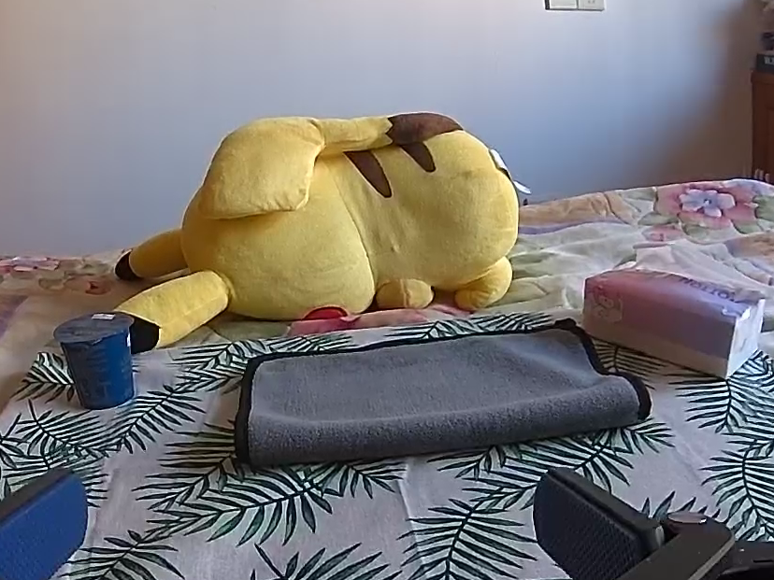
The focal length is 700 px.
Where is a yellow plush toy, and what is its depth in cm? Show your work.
Position in the image: (346, 227)
Opposite edges: (181, 221), (519, 210)
Span in pixels = √((519 - 181)² + (221 - 210)²) = 338 px
True span ≈ 38.2 cm
Distance from the camera = focal length × true span / span in pixels = 700 × 38.2 / 338 = 79.1 cm
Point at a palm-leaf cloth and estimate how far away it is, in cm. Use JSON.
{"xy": [308, 535], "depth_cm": 38.9}
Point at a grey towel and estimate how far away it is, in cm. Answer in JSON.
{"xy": [429, 389], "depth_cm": 52.8}
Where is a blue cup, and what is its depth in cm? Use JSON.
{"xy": [95, 362], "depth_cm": 54.5}
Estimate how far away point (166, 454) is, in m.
0.489
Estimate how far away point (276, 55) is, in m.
1.665
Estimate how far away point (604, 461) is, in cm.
42.7
